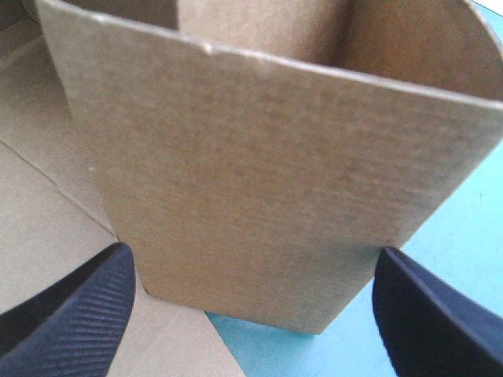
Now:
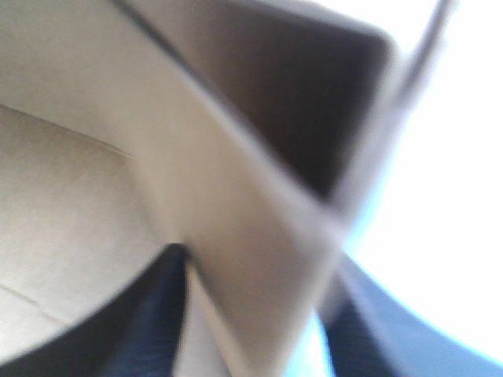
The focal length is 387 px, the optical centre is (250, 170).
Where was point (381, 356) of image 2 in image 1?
on the gripper
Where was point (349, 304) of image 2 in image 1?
on the gripper
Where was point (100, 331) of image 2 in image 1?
on the gripper
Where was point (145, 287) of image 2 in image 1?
on the gripper
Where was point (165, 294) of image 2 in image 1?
on the gripper
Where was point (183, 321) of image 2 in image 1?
on the gripper
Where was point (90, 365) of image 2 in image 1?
on the gripper
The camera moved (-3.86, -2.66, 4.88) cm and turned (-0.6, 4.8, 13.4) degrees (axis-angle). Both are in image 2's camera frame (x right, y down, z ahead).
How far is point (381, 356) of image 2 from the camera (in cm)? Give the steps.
In image 1: it moves with the camera, so can't triangulate
Depth ≈ 6.9 cm
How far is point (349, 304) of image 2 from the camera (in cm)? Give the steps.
In image 1: it moves with the camera, so can't triangulate
Depth ≈ 8.9 cm
